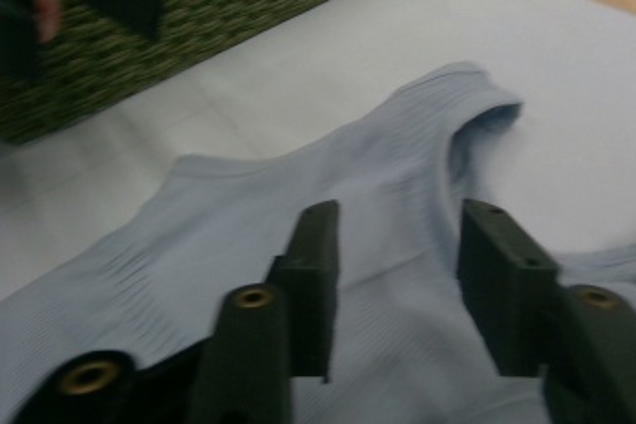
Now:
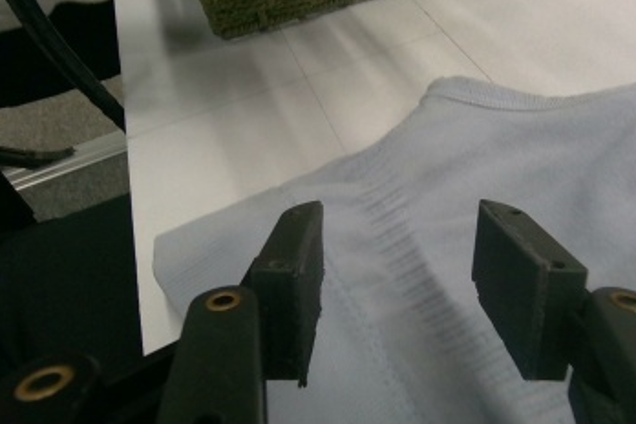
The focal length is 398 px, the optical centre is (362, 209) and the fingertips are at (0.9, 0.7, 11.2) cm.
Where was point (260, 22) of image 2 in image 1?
[47, 125]
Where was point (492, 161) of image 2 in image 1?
[218, 218]
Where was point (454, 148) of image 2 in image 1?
[185, 216]
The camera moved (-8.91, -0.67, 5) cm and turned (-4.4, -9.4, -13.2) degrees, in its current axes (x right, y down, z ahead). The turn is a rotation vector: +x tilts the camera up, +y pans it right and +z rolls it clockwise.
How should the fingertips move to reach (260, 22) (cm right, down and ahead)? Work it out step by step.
Same point in image 1: (47, 125)
Lens distortion: small
Without the rotation = (47, 125) rotated by (4.4, 9.4, 13.2) degrees = (163, 45)
Shift in x = 163 - 260 = -97 px
Pixels from centre = 163 - 362 = -199 px
Depth = (focal length · move right - pixels from centre · move ahead) / shift = (398 · (-8.91) - (-199) · 5) / (-97) = (-3546.18 - (-995)) / (-97) = -2551.18 / (-97) = 26.3 cm
Right of the camera = (x - centre x) · depth / focal length = (260 - 362) · 26.3 / 398 = -6.7 cm
Down from the camera = (y - centre y) · depth / focal length = (22 - 209) · 26.3 / 398 = -12.4 cm
Offset = (right, down, depth) - fingertips = (-6.7, -12.4, 26.3) - (0.9, 0.7, 11.2) = (-7.6, -13.1, 15.1) cm
Between the fingers? no
